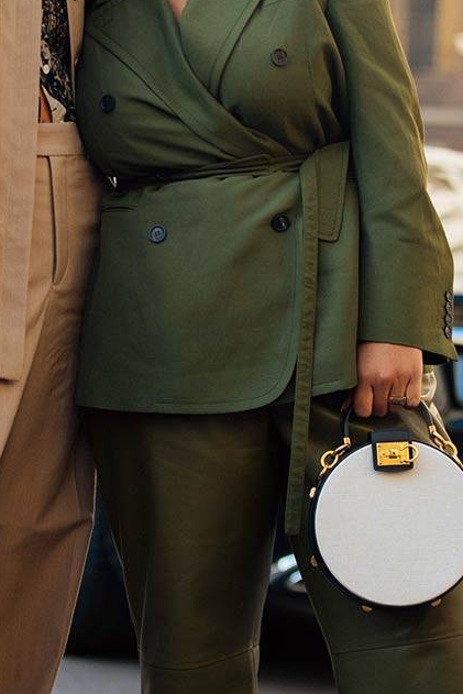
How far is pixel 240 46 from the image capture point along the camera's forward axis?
3.38 m

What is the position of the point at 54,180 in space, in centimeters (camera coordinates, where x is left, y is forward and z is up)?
(27, 343, 26)

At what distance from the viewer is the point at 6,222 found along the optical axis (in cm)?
331

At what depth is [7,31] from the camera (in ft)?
10.9

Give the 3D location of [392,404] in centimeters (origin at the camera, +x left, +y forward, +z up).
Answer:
(-25, 342, -9)

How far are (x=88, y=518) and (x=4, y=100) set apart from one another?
70cm

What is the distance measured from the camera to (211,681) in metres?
3.44

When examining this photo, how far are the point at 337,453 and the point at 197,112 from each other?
56cm

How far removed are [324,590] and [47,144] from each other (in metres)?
0.80

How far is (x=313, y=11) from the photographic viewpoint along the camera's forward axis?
338 centimetres

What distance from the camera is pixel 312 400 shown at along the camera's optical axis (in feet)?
11.1

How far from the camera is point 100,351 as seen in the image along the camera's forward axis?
3.43 m

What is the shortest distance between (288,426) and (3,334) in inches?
18.1

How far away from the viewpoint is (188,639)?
3.43 meters

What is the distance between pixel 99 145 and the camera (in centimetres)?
345

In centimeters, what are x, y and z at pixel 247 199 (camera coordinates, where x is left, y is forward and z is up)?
(-3, 338, 22)

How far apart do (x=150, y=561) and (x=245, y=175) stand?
2.02 feet

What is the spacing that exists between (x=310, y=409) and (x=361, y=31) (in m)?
0.58
